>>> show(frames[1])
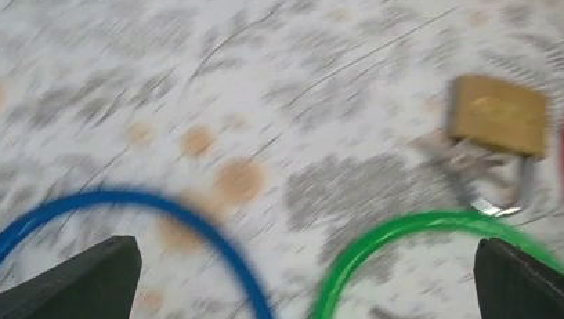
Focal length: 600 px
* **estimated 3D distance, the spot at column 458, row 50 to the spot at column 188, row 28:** 20 cm
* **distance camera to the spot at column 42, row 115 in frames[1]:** 39 cm
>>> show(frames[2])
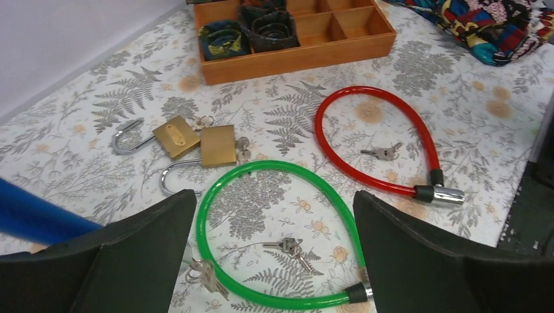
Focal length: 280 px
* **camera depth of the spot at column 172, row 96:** 48 cm
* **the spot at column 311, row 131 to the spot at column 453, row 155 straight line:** 22 cm
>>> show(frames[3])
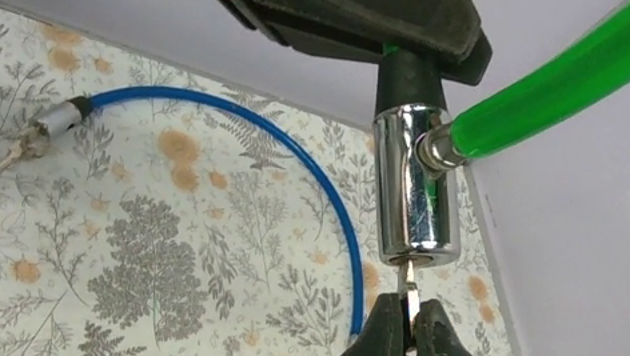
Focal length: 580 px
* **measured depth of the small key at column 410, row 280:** 14 cm
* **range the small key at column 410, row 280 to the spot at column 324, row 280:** 55 cm
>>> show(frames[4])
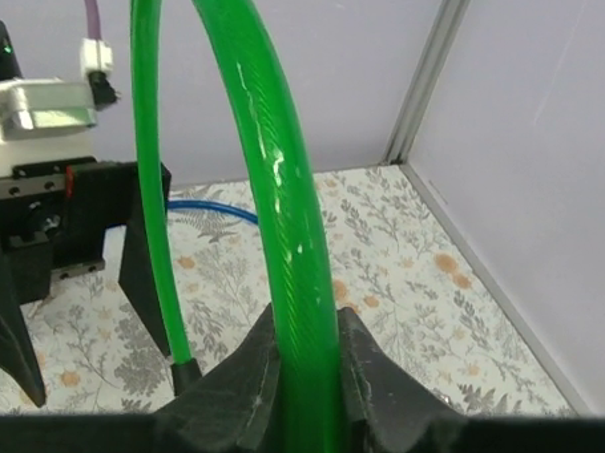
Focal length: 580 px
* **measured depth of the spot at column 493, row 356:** 79 cm
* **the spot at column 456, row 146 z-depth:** 95 cm
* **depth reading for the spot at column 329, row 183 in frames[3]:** 77 cm
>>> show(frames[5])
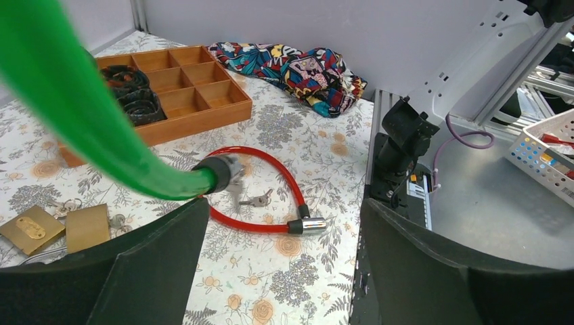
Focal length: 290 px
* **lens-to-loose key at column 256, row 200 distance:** 50 cm
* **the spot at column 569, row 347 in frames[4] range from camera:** 79 cm
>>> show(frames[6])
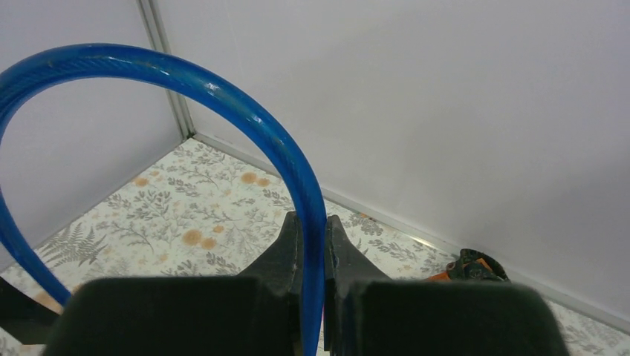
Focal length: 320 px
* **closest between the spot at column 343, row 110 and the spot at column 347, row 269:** the spot at column 347, row 269
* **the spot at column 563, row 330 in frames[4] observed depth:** 80 cm
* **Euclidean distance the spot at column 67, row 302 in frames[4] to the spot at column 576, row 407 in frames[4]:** 68 cm
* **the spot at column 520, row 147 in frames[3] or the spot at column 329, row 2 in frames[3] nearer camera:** the spot at column 329, row 2 in frames[3]
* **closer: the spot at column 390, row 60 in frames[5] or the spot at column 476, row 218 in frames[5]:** the spot at column 476, row 218 in frames[5]
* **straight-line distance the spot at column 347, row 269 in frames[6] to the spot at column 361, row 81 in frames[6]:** 53 cm
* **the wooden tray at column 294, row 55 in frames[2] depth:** 48 cm
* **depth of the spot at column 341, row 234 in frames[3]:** 74 cm
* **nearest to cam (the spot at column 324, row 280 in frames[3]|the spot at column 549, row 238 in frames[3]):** the spot at column 324, row 280 in frames[3]
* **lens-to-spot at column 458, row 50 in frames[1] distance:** 44 cm
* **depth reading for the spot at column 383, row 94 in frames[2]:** 47 cm
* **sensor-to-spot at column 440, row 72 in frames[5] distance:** 47 cm
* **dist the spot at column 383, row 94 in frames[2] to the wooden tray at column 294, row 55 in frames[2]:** 17 cm
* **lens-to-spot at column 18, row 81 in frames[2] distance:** 47 cm
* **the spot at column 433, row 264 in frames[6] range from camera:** 66 cm
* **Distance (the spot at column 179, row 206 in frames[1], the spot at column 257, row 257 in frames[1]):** 6 cm
